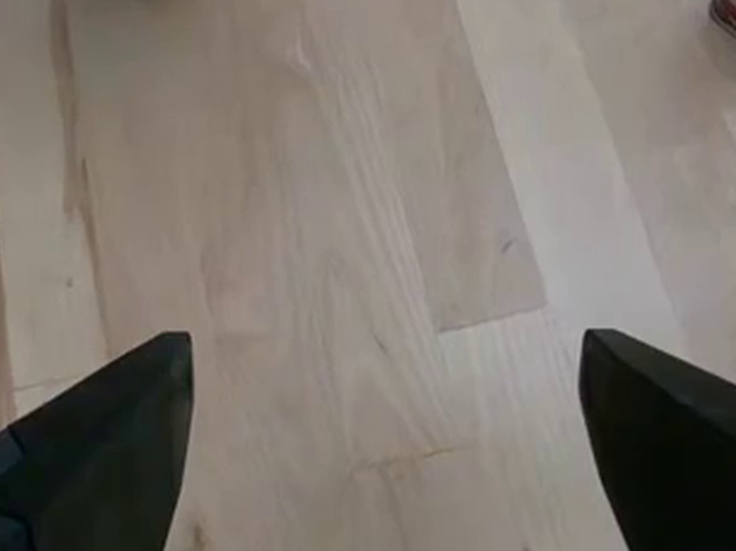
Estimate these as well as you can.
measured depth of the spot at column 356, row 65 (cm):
35.0
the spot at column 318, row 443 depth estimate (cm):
31.7
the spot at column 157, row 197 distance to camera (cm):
34.4
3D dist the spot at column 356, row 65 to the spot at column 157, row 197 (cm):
11.1
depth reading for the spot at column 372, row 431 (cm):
31.7
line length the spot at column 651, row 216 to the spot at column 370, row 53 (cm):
14.3
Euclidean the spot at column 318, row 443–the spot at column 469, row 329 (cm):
7.8
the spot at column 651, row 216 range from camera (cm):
32.6
